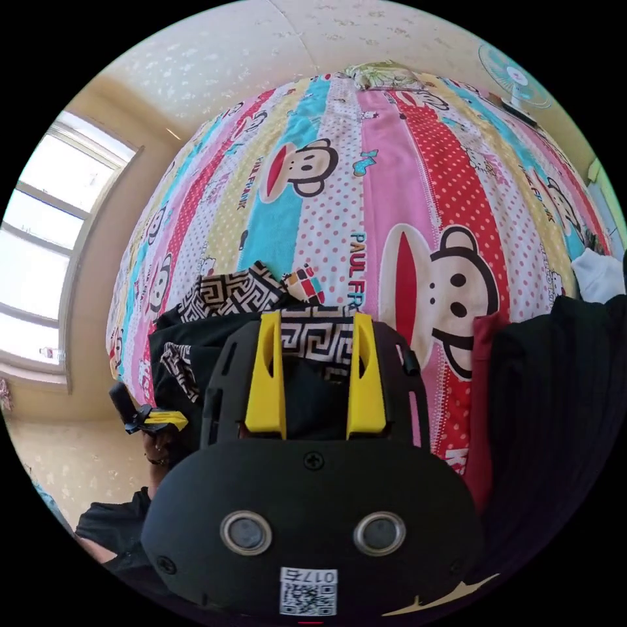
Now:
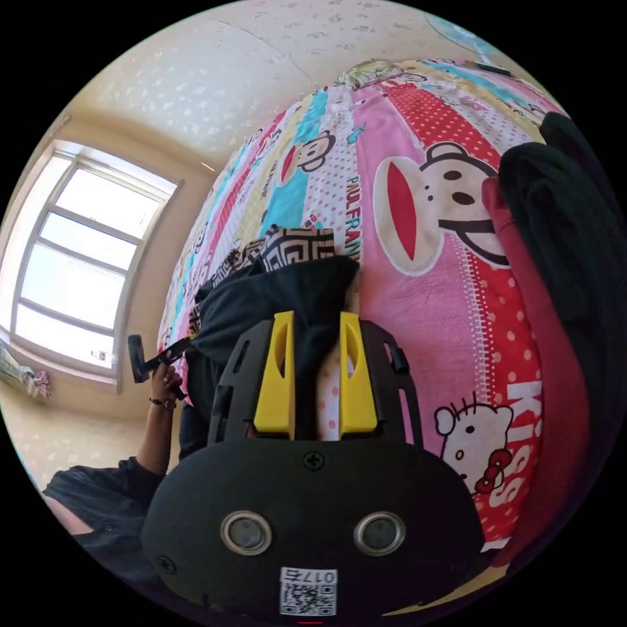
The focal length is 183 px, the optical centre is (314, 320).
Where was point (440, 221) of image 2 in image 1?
[434, 330]
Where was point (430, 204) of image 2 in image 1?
[431, 308]
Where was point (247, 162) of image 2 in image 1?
[219, 141]
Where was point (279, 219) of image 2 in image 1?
[264, 252]
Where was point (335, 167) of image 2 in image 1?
[336, 204]
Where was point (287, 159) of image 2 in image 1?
[276, 163]
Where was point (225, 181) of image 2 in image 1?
[190, 157]
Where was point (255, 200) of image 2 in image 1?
[230, 206]
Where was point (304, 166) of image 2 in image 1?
[296, 184]
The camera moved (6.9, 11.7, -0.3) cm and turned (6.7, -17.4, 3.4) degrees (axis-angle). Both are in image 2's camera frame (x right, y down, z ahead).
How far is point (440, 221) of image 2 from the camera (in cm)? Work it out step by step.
In image 1: (434, 330)
Lens distortion: too large to triangulate
Depth by eye ≈ 13.9 cm
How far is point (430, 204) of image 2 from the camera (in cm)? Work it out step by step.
In image 1: (431, 308)
Lens distortion: too large to triangulate
Depth by eye ≈ 14.7 cm
